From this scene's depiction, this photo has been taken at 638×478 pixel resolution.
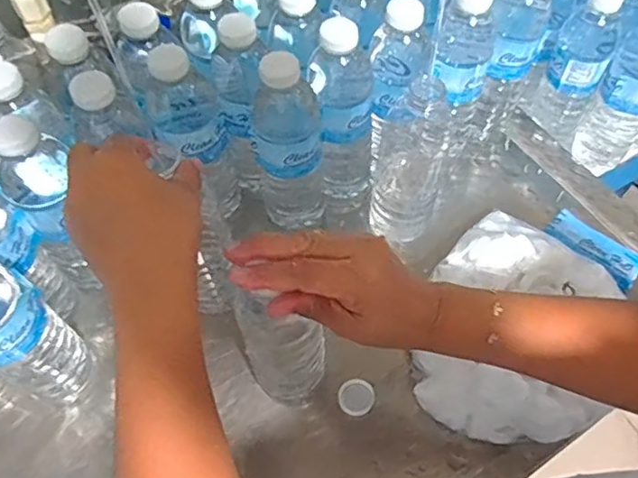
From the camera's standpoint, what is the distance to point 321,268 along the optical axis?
35.2 cm

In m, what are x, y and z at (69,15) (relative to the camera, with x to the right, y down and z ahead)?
(-0.230, -0.206, 0.558)

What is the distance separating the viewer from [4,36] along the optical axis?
1.653 ft

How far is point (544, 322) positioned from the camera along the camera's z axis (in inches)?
15.09

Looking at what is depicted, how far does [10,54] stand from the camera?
0.508 meters

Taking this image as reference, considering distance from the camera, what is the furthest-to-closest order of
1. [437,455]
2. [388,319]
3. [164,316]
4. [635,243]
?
1. [635,243]
2. [437,455]
3. [388,319]
4. [164,316]

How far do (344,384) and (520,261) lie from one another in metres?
0.200

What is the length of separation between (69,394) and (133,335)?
0.264m

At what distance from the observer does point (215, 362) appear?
0.532m

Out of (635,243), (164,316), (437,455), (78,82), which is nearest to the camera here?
(164,316)

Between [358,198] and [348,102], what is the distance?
13.8cm

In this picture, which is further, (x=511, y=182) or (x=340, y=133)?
(x=511, y=182)

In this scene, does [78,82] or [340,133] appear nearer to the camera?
[78,82]

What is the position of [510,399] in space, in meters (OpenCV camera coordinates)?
(0.160, 0.134, 0.476)

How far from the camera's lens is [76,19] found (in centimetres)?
55.8

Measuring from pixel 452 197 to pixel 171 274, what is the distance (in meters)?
0.389

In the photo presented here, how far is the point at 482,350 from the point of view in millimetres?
392

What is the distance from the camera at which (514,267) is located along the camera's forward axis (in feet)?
1.768

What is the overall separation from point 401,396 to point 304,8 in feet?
1.177

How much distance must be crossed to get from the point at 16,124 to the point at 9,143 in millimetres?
19

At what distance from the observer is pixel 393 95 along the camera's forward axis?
21.24 inches

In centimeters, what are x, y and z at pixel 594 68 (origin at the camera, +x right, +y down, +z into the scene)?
(28.8, -17.8, 59.9)

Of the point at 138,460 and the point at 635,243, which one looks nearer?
the point at 138,460
